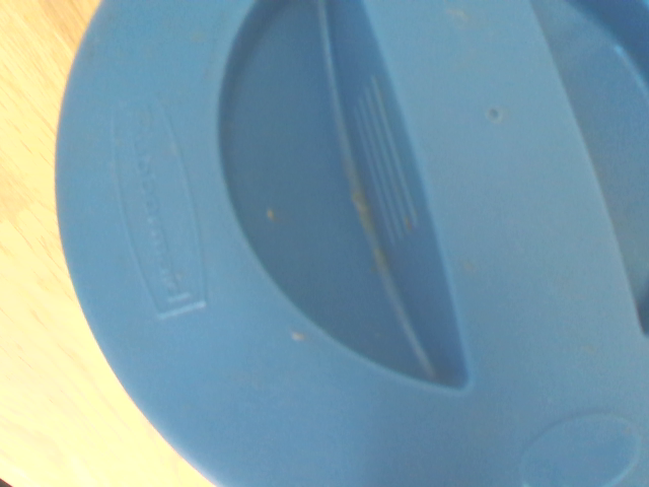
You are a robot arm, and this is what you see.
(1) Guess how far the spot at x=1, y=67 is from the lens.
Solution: roughly 0.302 meters
